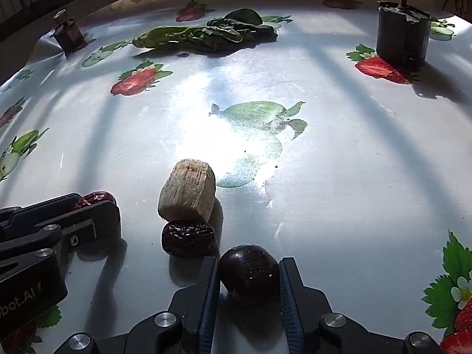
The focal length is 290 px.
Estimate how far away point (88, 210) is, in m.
0.131
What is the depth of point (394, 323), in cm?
10.4
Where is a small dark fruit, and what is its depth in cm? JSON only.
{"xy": [248, 271], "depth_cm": 11.3}
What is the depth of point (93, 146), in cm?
21.8
